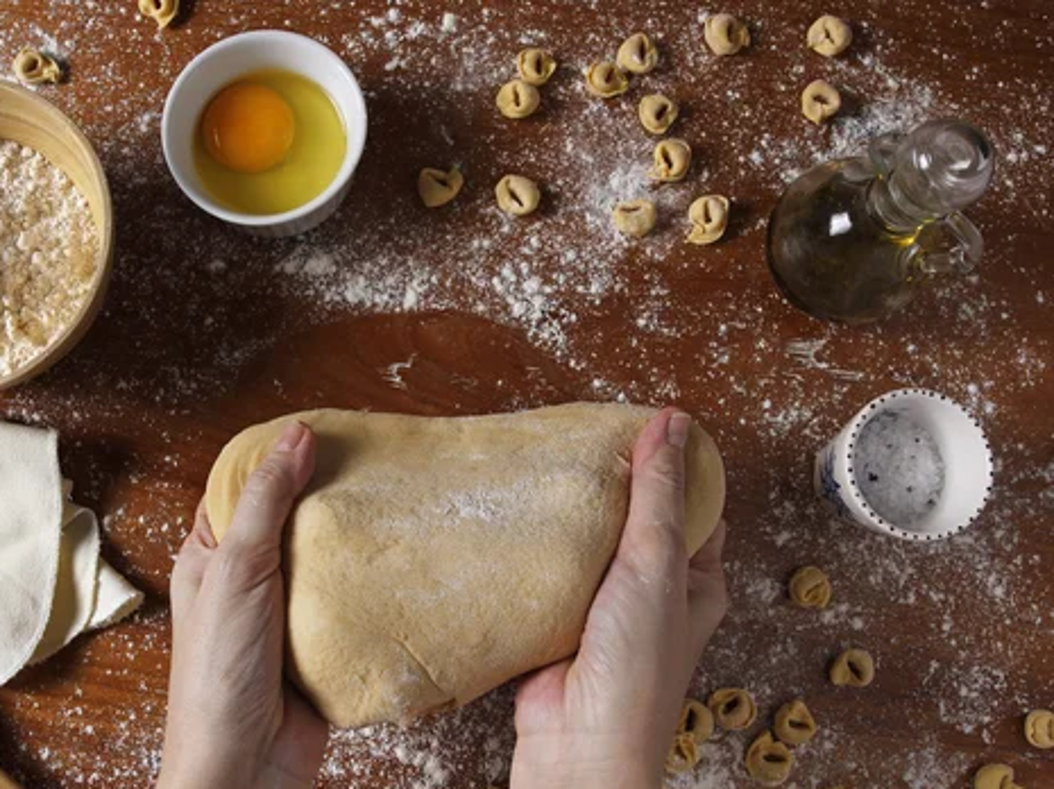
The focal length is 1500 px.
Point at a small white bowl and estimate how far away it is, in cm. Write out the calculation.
Position in the image: (234, 69)
Edge pixels: (166, 100), (363, 139)
Span in the image = √((363 - 166)² + (139 - 100)²) = 201 px
True span ≈ 9.1 cm
Depth = focal length · true span / span in the image = 1500 · 9.1 / 201 = 67.9 cm
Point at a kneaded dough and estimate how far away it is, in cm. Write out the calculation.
Position in the image: (447, 545)
Edge pixels: (289, 599), (719, 459)
Span in the image = √((719 - 289)² + (599 - 459)²) = 452 px
True span ≈ 18.3 cm
Depth = focal length · true span / span in the image = 1500 · 18.3 / 452 = 60.7 cm
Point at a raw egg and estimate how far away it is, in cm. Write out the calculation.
Position in the image: (268, 143)
Edge pixels: (200, 180), (336, 107)
Span in the image = √((336 - 200)² + (180 - 107)²) = 154 px
True span ≈ 7.2 cm
Depth = focal length · true span / span in the image = 1500 · 7.2 / 154 = 70.1 cm
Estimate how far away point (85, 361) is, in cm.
71.3
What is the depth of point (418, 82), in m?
0.723
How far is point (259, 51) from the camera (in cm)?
68.4
